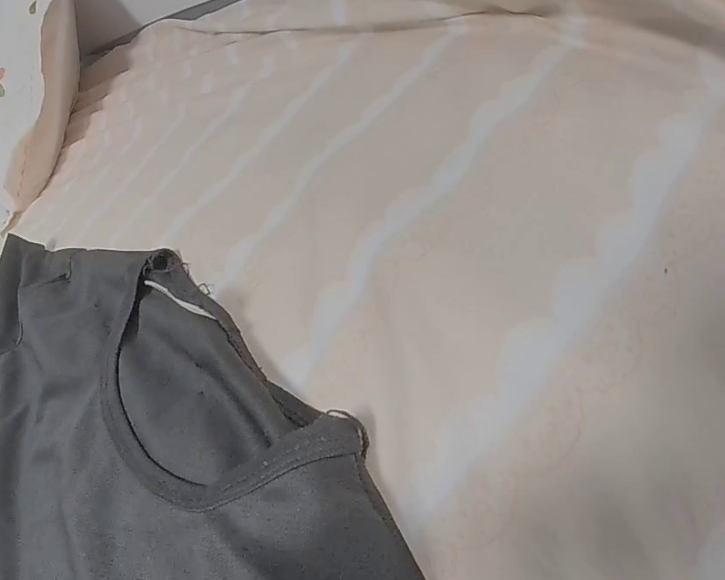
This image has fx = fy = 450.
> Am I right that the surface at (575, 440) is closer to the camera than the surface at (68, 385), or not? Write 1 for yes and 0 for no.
1
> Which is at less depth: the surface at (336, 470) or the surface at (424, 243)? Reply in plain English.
From the camera's viewpoint, the closer of the surface at (336, 470) and the surface at (424, 243) is the surface at (336, 470).
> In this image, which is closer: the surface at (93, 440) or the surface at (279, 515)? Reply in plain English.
The nearer to the camera, of the surface at (93, 440) and the surface at (279, 515), is the surface at (279, 515).
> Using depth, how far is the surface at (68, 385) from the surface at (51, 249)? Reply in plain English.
Straight-line distance, the surface at (68, 385) to the surface at (51, 249): 226 millimeters.
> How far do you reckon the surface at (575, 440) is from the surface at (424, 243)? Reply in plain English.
A straight line from the surface at (575, 440) to the surface at (424, 243) would be 91 millimeters long.
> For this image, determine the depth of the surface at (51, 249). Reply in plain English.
From where the picture was taken, the surface at (51, 249) is about 388 millimeters away.
